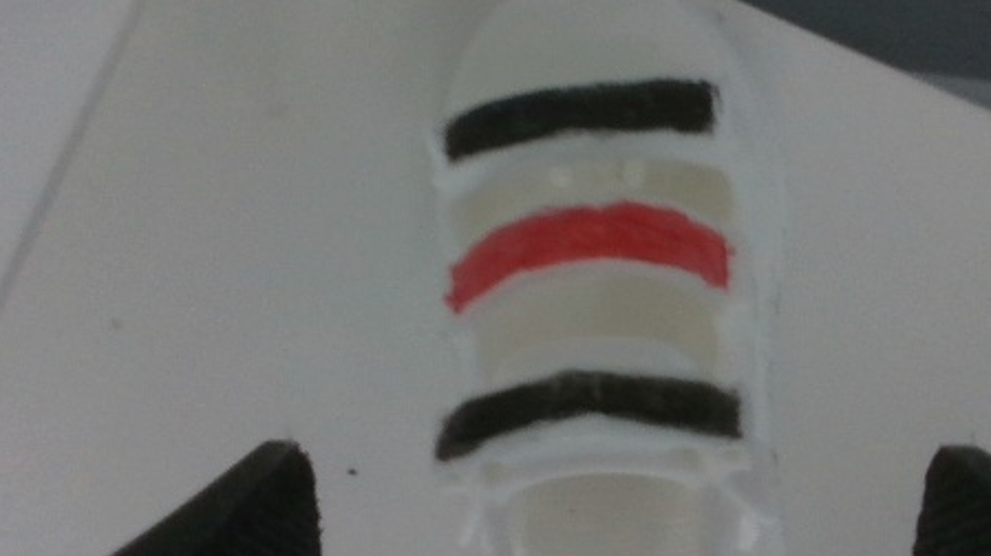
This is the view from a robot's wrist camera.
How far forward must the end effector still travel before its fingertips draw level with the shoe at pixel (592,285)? 4.7 centimeters
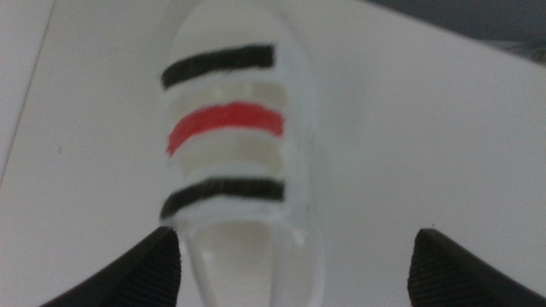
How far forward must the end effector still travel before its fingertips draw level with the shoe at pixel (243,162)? 2.1 centimeters
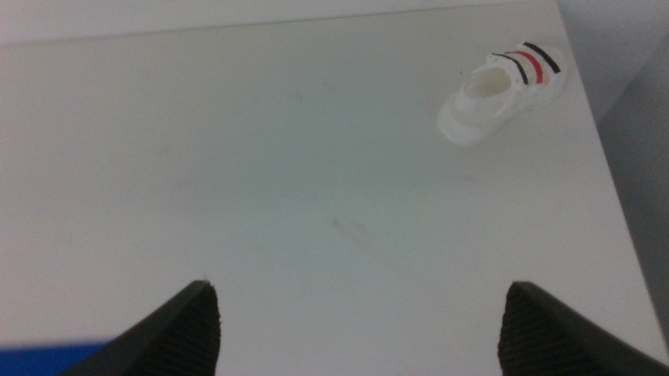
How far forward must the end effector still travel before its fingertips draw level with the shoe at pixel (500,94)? 30.5 centimeters
